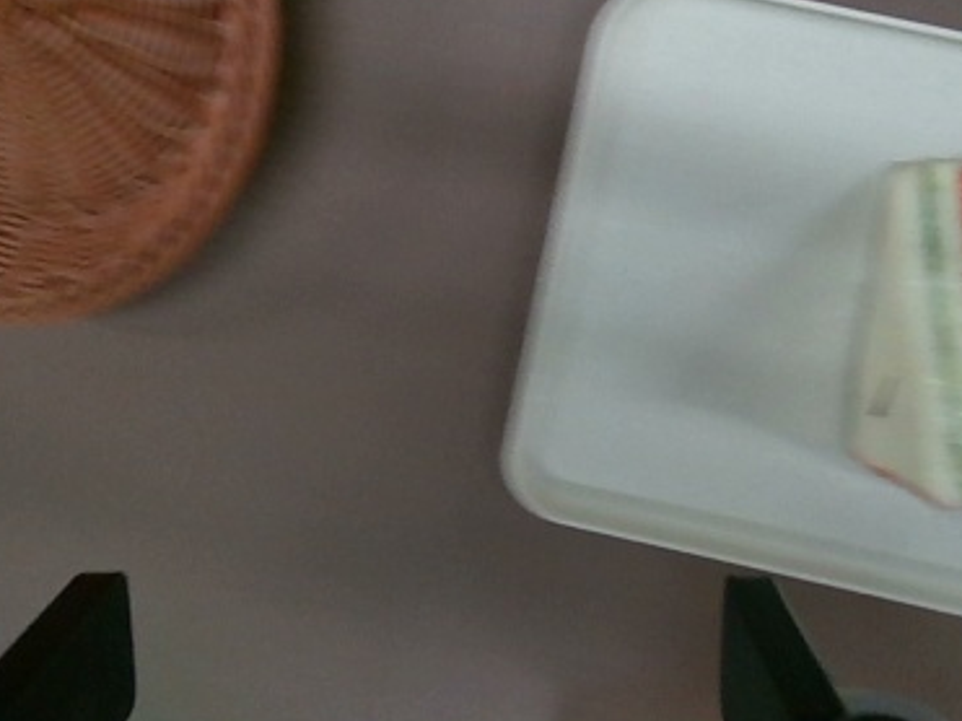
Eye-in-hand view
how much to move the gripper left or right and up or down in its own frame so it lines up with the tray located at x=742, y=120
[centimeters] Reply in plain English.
The gripper should go 11.4 centimeters right and 6.9 centimeters up.
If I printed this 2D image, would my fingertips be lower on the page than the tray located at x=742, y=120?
Yes.
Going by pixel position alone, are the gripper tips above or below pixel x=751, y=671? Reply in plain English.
The gripper tips appear above pixel x=751, y=671 in the picture.
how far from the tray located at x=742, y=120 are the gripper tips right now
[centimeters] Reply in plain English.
That's about 31.2 centimeters.
